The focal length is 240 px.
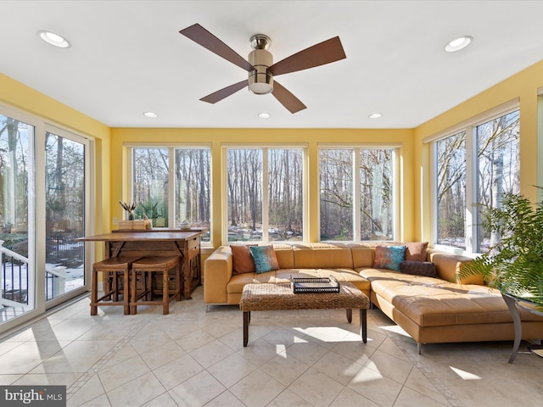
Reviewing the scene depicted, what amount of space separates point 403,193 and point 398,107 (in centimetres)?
154

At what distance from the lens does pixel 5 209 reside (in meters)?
2.46

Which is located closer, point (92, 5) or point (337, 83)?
point (92, 5)

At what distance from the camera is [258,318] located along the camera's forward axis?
2.79 m

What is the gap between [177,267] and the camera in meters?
3.31

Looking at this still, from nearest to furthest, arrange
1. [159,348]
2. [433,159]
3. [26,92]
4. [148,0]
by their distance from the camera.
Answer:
[148,0], [159,348], [26,92], [433,159]

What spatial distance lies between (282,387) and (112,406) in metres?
1.11

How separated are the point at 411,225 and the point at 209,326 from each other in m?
3.50

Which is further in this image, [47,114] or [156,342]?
[47,114]

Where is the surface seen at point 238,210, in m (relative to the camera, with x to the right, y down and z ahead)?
(-0.56, 0.12, 4.10)

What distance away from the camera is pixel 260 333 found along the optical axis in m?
2.42

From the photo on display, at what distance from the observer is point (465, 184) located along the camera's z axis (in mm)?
3174

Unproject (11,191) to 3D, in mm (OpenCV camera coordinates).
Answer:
(-2750, -130, 2541)

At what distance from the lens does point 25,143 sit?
2.69 meters

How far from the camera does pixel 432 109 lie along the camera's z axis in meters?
3.25

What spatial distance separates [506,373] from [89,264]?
16.2 ft

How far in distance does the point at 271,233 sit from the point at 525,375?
3.10 meters

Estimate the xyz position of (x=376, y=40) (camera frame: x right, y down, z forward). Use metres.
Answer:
(0.81, -1.26, 1.85)

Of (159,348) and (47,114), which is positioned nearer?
(159,348)

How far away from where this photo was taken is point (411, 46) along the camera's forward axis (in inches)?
75.6

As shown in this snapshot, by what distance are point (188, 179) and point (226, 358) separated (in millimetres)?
2895

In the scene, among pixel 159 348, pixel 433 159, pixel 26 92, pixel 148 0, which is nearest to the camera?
pixel 148 0

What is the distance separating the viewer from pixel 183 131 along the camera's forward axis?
3.96 metres
